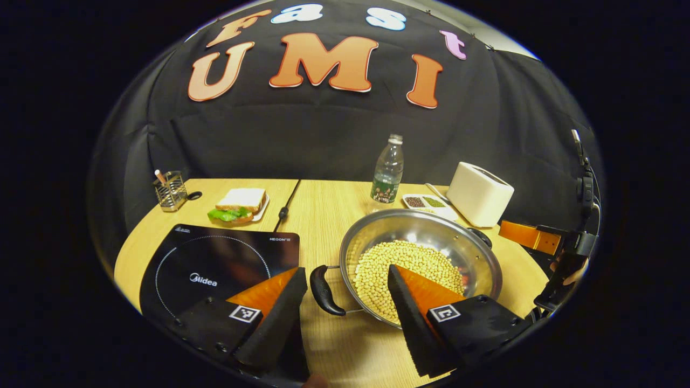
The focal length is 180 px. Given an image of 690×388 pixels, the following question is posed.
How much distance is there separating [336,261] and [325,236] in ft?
0.254

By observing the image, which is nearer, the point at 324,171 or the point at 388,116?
the point at 388,116

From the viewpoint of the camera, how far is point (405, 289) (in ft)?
0.333

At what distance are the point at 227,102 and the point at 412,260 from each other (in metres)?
0.788

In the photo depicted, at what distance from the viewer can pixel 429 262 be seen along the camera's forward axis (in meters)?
0.283

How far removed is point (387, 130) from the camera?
589mm

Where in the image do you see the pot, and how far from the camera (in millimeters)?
(420, 264), 279 millimeters

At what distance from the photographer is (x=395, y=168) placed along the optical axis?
381 mm

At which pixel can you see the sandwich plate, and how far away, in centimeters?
[261,210], 39.5 centimeters

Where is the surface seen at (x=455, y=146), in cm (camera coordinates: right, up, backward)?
(50.6, 27.0, -67.0)

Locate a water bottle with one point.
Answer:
[387,170]

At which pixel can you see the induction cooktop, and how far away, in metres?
(215, 264), 0.182 metres

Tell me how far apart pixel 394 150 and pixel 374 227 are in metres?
0.199

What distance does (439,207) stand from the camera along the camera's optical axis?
1.678 ft

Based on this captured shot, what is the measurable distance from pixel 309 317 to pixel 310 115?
2.016 ft

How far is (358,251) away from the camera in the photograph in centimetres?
27.1

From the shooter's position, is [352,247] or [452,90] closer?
[352,247]

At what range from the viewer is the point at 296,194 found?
1.711ft

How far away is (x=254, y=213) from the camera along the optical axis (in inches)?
14.56

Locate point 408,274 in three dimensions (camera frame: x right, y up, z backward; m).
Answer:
(0.051, -0.072, -0.125)

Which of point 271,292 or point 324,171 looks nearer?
point 271,292
